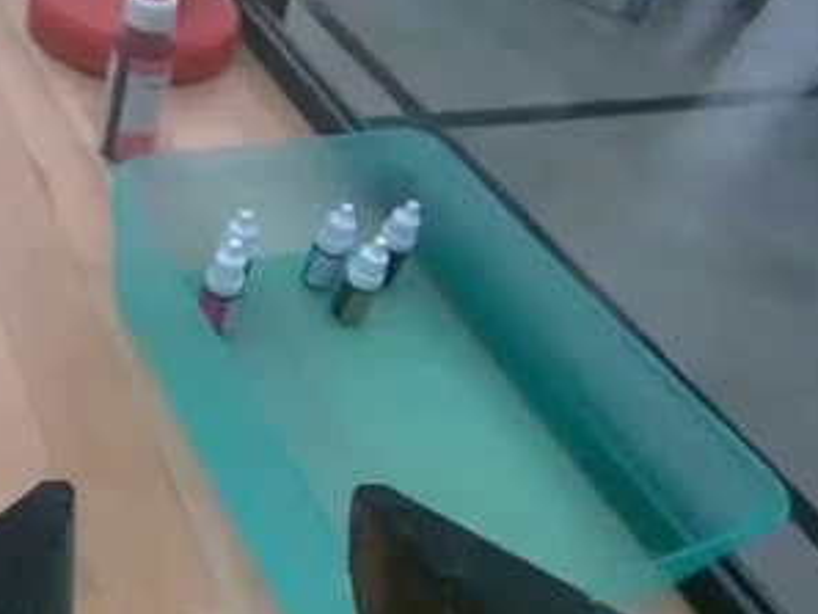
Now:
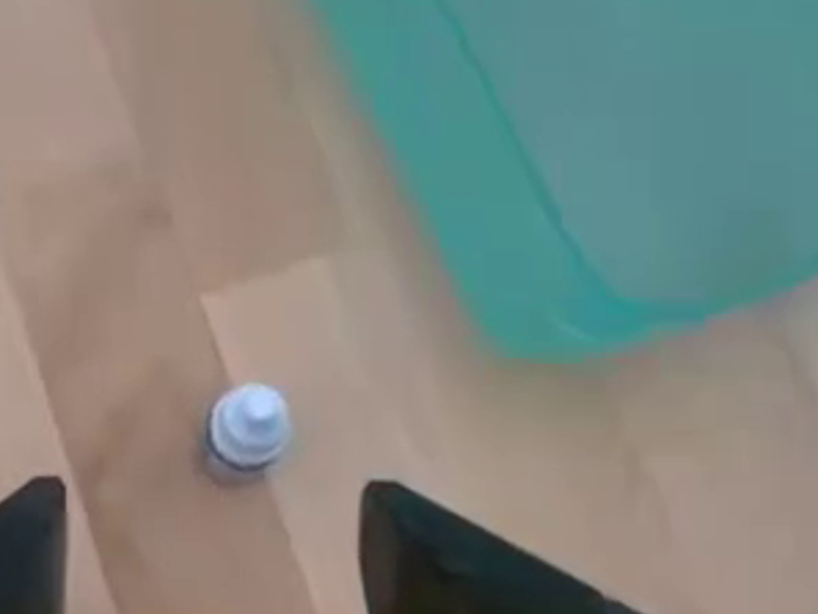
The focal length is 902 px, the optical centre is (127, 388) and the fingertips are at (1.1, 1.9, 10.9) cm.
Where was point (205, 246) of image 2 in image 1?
[118, 602]
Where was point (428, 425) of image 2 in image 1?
out of view
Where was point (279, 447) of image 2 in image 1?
out of view
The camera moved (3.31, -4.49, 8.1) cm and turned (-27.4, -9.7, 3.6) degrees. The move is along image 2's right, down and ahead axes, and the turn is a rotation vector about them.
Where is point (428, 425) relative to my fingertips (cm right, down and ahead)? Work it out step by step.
Match in image 1: out of view, so can't triangulate
Depth by eye ≈ 23.7 cm
Right of the camera = (x - centre x) · depth / focal length = (428 - 127) · 23.7 / 902 = 7.9 cm
Down from the camera = (y - centre y) · depth / focal length = (425 - 388) · 23.7 / 902 = 1.0 cm
From the fingertips = (right, down, depth) - fingertips = (7.9, 1.0, 23.7) - (1.1, 1.9, 10.9) = (6.8, -0.9, 12.8) cm
Would the fingertips close on that exact spot? no
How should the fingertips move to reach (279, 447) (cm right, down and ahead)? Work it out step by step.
Match in image 1: out of view, so can't triangulate
Depth by eye ≈ 20.5 cm
Right of the camera = (x - centre x) · depth / focal length = (279 - 127) · 20.5 / 902 = 3.5 cm
Down from the camera = (y - centre y) · depth / focal length = (447 - 388) · 20.5 / 902 = 1.3 cm
From the fingertips = (right, down, depth) - fingertips = (3.5, 1.3, 20.5) - (1.1, 1.9, 10.9) = (2.4, -0.6, 9.6) cm
Would the fingertips close on that exact spot? no
